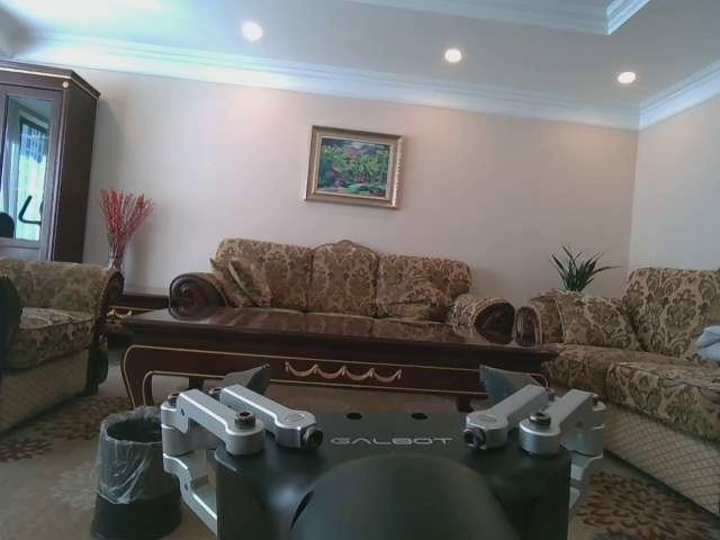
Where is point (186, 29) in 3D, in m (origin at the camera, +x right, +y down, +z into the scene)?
(-1.291, -1.870, 3.338)

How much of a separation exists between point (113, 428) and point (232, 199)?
8.824 ft

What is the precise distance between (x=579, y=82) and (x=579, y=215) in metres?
1.114

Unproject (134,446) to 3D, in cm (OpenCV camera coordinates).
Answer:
(-55.4, 43.5, 109.8)

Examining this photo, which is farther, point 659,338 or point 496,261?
point 496,261

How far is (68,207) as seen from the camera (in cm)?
329.8

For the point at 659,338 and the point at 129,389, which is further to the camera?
the point at 659,338

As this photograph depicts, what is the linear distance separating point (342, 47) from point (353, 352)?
270.0cm

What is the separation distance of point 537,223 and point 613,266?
0.814 meters

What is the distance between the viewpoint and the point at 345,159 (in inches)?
147.44

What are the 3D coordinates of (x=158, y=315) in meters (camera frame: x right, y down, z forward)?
(-0.778, 0.167, 1.733)

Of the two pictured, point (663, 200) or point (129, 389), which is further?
point (663, 200)

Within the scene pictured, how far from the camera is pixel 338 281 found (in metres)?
3.434

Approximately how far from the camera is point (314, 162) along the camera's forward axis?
3719 millimetres

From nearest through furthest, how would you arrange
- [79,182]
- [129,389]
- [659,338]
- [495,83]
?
[129,389]
[659,338]
[79,182]
[495,83]

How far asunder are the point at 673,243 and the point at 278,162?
3271 millimetres

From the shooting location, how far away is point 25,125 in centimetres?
322.6

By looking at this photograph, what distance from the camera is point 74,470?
1.461 metres

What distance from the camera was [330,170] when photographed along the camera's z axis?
3.736 metres

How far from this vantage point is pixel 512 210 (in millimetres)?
3854

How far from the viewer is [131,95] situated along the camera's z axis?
11.804 feet

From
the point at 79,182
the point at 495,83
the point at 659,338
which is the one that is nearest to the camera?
the point at 659,338

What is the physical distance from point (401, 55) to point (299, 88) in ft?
2.899
